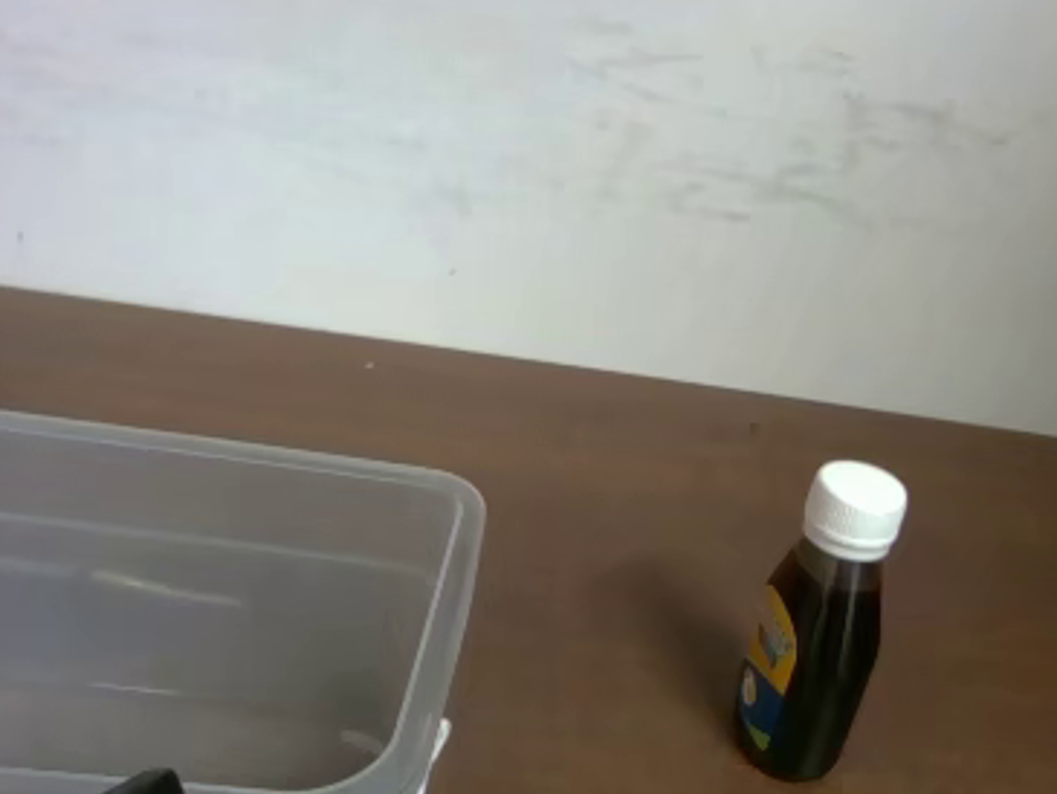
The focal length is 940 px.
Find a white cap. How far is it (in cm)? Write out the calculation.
Position in the image: (861, 496)
Opposite edges: (808, 495), (899, 526)
Size in the image = sqrt((899 - 808)^2 + (526 - 495)^2) = 96 px
Real size: about 2.9 cm
Depth = focal length * real size / size in the image = 940 * 2.9 / 96 = 28.4 cm
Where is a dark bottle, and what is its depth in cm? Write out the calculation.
Position in the image: (809, 667)
Opposite edges: (764, 605), (878, 636)
Size in the image = sqrt((878 - 764)^2 + (636 - 605)^2) = 118 px
Real size: about 3.9 cm
Depth = focal length * real size / size in the image = 940 * 3.9 / 118 = 31.1 cm
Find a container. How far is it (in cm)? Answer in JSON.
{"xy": [56, 607], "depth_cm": 29.6}
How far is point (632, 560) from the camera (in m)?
0.45
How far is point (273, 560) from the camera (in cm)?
28.9
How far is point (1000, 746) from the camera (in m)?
0.37
